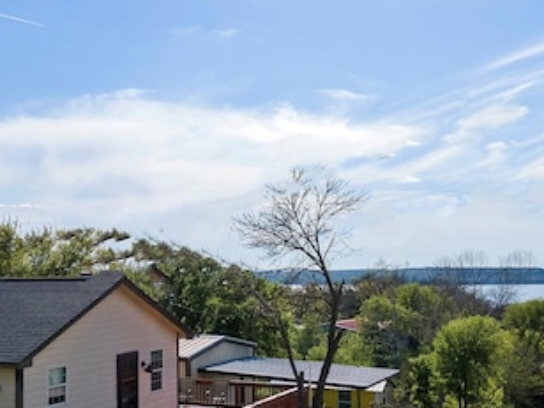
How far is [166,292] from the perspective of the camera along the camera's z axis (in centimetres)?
4255

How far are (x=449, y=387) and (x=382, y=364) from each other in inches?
437

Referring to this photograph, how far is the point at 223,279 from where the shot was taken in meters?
40.0

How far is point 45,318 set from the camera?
15947mm

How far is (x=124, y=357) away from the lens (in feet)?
60.9

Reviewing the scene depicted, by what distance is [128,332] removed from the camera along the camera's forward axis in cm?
1876

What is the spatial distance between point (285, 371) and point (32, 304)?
1161cm

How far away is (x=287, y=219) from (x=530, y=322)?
186 ft

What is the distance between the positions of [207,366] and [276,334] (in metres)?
15.7

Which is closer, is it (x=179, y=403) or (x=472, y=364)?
(x=179, y=403)

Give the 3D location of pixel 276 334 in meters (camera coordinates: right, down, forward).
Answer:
(0.20, 7.53, 42.66)

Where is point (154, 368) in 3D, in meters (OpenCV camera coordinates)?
(-3.23, 4.53, 20.11)

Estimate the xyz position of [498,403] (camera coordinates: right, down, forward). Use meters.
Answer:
(13.62, 12.16, 46.27)

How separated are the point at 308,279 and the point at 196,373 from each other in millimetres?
5434

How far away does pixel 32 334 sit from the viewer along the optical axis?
15173 mm

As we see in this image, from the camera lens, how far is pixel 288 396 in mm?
19359

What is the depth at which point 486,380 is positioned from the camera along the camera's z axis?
45.2 metres

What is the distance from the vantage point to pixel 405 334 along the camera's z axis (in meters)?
66.2

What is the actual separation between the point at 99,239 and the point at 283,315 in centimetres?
1743
